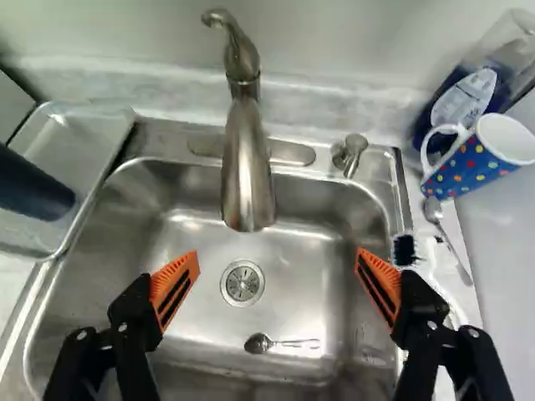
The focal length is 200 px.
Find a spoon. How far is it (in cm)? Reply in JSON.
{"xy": [259, 342], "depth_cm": 45.3}
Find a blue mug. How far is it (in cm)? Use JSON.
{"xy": [487, 150], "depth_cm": 25.5}
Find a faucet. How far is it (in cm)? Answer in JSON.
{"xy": [247, 195], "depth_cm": 16.6}
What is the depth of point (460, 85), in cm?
28.6
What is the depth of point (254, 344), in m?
0.451
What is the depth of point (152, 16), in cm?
30.8
